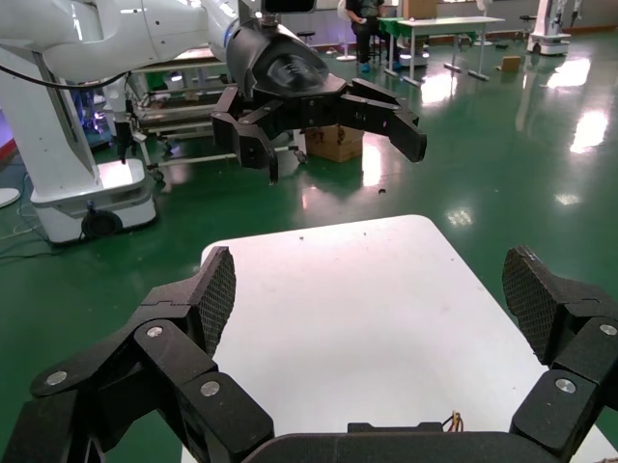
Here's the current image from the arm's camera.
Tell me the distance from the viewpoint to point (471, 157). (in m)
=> 3.16 meters
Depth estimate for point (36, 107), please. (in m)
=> 2.22 meters
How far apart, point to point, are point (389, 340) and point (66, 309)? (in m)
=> 1.87 meters
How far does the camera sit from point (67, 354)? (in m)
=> 1.83 meters
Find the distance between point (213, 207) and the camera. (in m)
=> 2.84 meters
